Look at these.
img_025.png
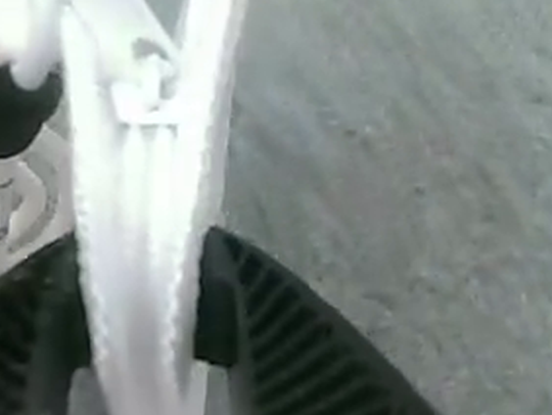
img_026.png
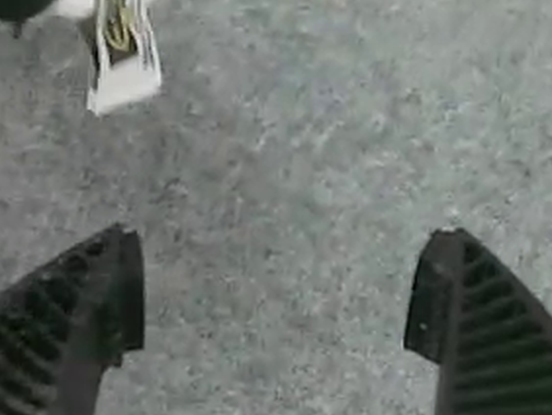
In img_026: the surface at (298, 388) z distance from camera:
28.8 cm
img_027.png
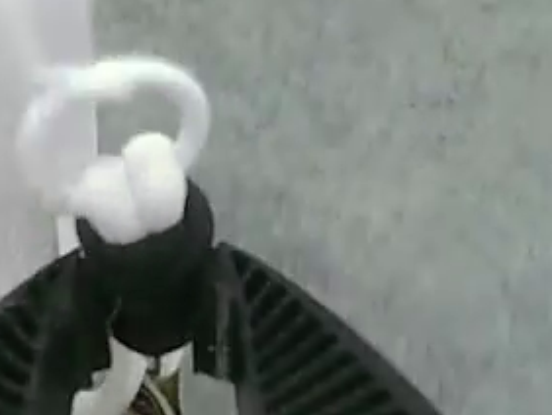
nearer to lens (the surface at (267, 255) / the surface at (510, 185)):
the surface at (267, 255)
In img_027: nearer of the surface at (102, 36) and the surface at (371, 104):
the surface at (102, 36)
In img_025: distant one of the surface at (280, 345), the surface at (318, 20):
the surface at (318, 20)
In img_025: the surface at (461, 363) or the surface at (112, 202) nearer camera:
the surface at (112, 202)
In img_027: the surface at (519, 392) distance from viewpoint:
33.4 cm
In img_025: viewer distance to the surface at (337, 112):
32.9 cm
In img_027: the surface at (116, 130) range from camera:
27.9 cm
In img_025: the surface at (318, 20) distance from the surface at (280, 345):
23.9 cm
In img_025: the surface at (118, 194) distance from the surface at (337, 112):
21.3 cm
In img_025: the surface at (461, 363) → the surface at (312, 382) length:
23.9 cm
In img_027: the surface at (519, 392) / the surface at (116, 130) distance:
17.3 cm
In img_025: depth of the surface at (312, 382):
10.3 cm
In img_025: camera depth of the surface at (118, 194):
12.4 cm
